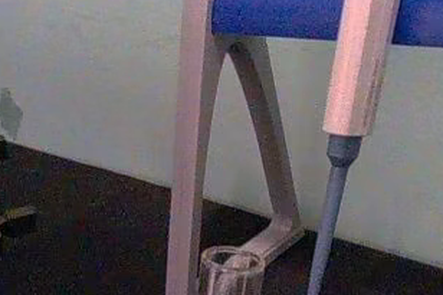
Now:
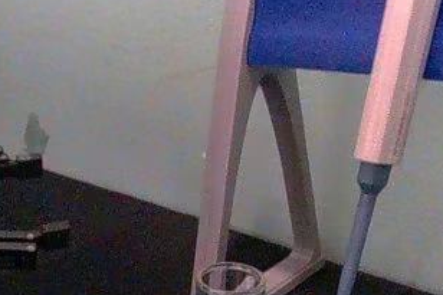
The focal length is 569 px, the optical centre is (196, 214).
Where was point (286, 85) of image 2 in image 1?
[256, 52]
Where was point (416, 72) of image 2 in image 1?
[384, 37]
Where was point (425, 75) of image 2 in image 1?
[394, 40]
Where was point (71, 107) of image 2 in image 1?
[42, 80]
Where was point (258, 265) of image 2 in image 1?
[238, 240]
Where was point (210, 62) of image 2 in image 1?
[181, 29]
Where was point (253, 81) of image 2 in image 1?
[220, 49]
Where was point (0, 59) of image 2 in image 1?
out of view
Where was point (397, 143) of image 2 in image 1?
[367, 113]
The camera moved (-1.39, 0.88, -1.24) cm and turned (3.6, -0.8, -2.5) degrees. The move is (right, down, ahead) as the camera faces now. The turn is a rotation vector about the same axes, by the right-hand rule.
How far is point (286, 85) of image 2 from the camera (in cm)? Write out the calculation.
Same point in image 1: (256, 52)
Lens distortion: small
Corrected for the turn = (256, 52) rotated by (-3.6, 0.8, 2.5) degrees = (269, 93)
Parallax in x = 269 - 286 = -17 px
Pixels from centre = 269 - 196 = 73 px
Depth = (focal length * move right - pixels from centre * move ahead) / parallax = (569 * (-1.39) - 73 * (-1.24)) / (-17) = (-790.91 - (-90.52)) / (-17) = -700.39 / (-17) = 41.2 cm
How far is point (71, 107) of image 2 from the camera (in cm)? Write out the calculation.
Same point in image 1: (42, 80)
Lens distortion: small
Corrected for the turn = (42, 80) rotated by (-3.6, 0.8, 2.5) degrees = (58, 111)
Parallax in x = 58 - 71 = -13 px
Pixels from centre = 58 - 196 = -138 px
Depth = (focal length * move right - pixels from centre * move ahead) / parallax = (569 * (-1.39) - (-138) * (-1.24)) / (-13) = (-790.91 - 171.12) / (-13) = -962.03 / (-13) = 74.0 cm
